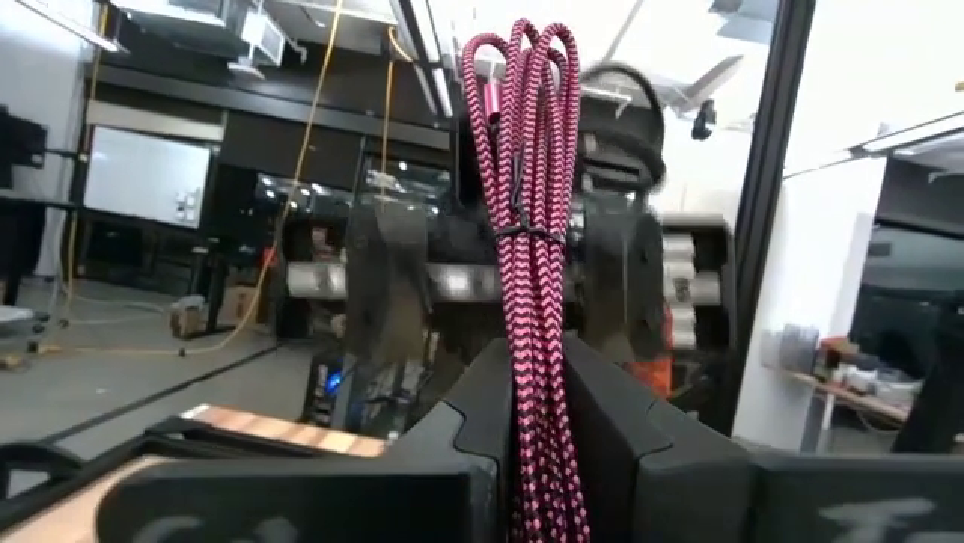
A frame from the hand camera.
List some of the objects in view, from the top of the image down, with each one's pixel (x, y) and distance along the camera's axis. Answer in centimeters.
- whiteboard: [160, 180], 430.2 cm
- cardboard box: [237, 302], 416.9 cm
- cardboard box: [184, 323], 377.1 cm

